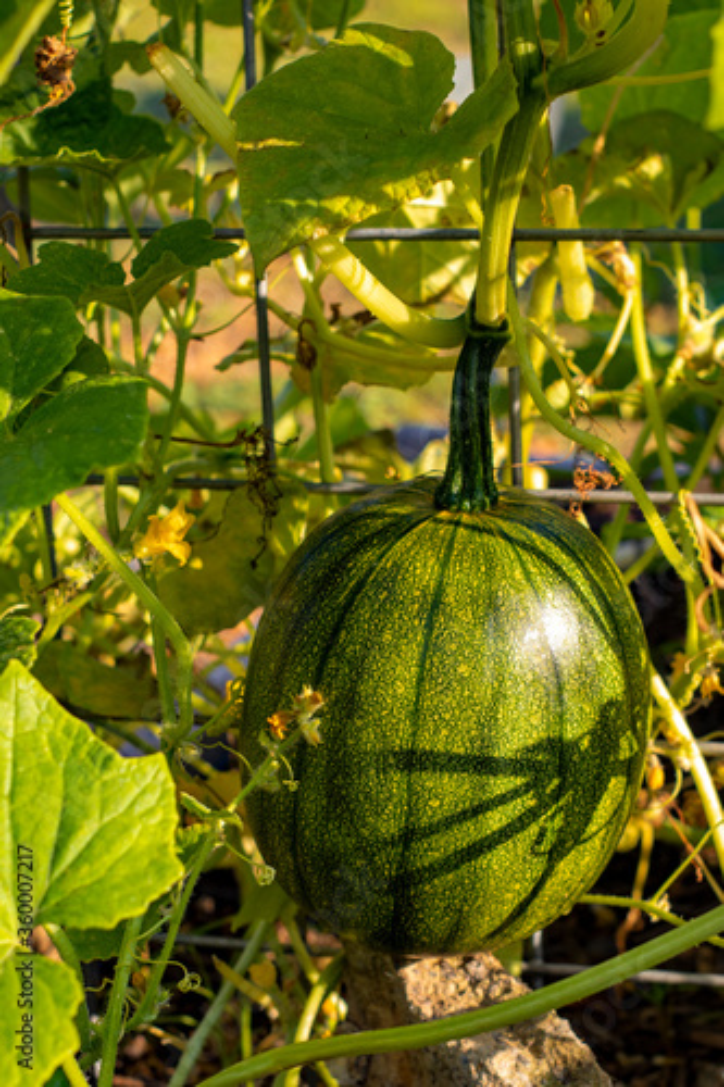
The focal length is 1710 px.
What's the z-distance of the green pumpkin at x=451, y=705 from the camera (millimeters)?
It's about 845 millimeters away.
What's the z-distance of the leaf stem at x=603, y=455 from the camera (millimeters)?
It's about 916 millimeters away.
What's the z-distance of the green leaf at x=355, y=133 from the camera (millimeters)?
It's about 802 millimeters away.
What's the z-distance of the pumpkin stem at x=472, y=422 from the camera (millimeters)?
It's about 897 millimeters away.
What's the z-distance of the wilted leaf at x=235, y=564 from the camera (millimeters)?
It's about 1021 millimeters away.
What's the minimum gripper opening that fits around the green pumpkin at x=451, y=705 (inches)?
roughly 8.0 inches
